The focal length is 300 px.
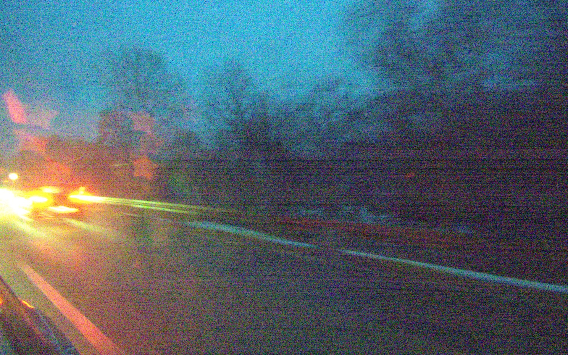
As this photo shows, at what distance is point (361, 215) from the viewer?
74.1ft

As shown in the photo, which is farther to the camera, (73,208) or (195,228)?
(195,228)

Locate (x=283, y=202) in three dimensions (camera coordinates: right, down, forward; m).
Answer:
(0.33, 2.37, 27.29)

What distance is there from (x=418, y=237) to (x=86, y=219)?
863 inches

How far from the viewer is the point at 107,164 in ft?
225

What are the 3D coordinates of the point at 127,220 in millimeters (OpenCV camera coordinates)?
(-6183, 1733, 12015)

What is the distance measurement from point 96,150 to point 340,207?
75185 millimetres

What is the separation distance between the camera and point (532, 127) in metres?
16.3

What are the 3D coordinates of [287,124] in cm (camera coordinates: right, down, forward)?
(76, -527, 3050)

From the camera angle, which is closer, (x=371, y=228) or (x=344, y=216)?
(x=371, y=228)

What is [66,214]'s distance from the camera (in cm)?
854

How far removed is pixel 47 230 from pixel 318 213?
18637 millimetres

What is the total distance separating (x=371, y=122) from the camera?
21.5m

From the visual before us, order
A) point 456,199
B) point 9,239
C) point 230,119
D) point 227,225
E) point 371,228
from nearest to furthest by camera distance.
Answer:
1. point 9,239
2. point 456,199
3. point 371,228
4. point 227,225
5. point 230,119

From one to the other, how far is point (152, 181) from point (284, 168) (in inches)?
952

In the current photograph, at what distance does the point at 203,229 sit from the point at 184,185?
139ft

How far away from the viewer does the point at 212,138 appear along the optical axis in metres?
42.7

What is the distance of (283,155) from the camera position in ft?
110

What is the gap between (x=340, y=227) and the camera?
25.0 m

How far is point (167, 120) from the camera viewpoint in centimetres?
4637

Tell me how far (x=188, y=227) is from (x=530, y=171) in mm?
26658

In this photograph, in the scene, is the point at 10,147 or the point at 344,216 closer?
the point at 344,216

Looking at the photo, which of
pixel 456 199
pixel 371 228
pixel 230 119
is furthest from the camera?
pixel 230 119
